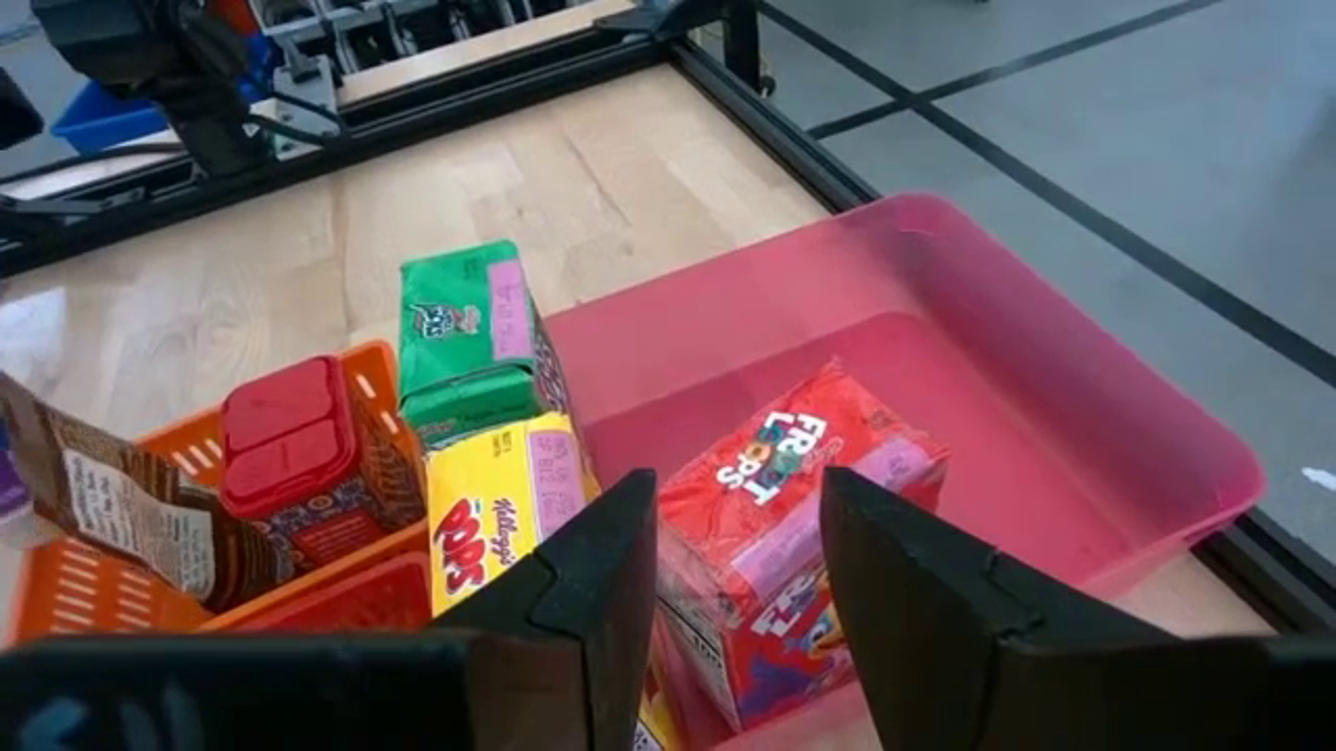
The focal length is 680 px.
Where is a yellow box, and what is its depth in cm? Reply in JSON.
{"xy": [502, 520], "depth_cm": 15.6}
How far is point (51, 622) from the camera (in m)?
0.24
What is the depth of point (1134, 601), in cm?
24.5
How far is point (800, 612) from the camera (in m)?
0.17
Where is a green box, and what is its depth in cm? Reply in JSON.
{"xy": [470, 332], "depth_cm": 21.1}
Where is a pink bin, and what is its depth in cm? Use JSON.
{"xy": [1084, 397], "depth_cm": 26.7}
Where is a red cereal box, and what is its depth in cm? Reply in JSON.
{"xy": [802, 491], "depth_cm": 15.4}
